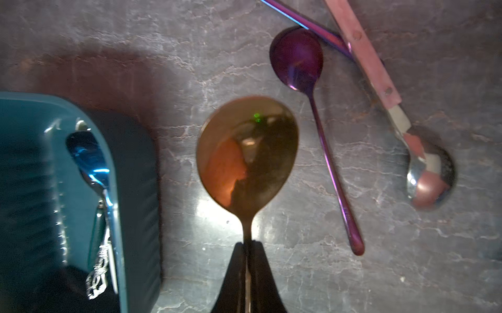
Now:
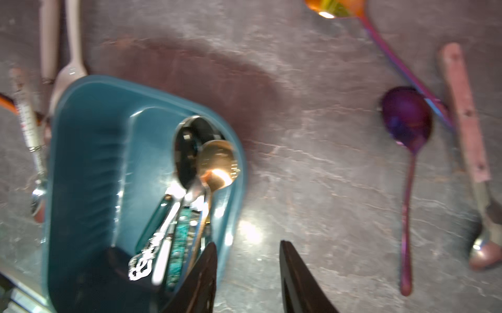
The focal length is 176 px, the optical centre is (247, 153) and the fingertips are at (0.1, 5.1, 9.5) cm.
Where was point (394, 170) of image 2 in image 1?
[308, 119]
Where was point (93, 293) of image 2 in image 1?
out of view
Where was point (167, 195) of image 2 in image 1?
[100, 203]
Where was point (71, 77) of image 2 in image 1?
out of view
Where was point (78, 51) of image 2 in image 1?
out of view
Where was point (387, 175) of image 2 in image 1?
[302, 127]
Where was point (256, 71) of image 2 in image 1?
[146, 55]
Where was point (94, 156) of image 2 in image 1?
[15, 178]
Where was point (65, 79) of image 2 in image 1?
out of view
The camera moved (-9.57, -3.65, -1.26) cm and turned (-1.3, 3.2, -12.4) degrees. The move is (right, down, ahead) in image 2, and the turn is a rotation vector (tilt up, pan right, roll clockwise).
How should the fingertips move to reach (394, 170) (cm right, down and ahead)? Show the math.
In image 1: (308, 119)
Lens distortion: small
With the camera's turn undone = (308, 119) rotated by (1.3, -3.2, 12.4) degrees = (304, 128)
Parallax in x = 304 - 394 = -90 px
Pixels from centre = 304 - 247 = 57 px
Depth = (focal length × move right - pixels from centre × move ahead) / parallax = (176 × (-9.57) - 57 × (-1.26)) / (-90) = (-1684.32 - (-71.82)) / (-90) = -1612.5 / (-90) = 17.9 cm
Right of the camera = (x - centre x) × depth / focal length = (394 - 247) × 17.9 / 176 = 15.0 cm
Down from the camera = (y - centre y) × depth / focal length = (170 - 153) × 17.9 / 176 = 1.7 cm
From the fingertips = (right, down, depth) - fingertips = (15.0, 1.7, 17.9) - (0.1, 5.1, 9.5) = (14.9, -3.4, 8.4) cm
Is that point where the fingertips would close? no
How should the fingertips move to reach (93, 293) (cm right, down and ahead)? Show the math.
In image 1: out of view, so can't triangulate
Depth ≈ 20.2 cm
Right of the camera ≈ -17.7 cm
Down from the camera ≈ 15.1 cm
From the fingertips = (right, down, depth) - fingertips = (-17.7, 15.1, 20.2) - (0.1, 5.1, 9.5) = (-17.8, 10.0, 10.7) cm
Is that point where the fingertips would close? no
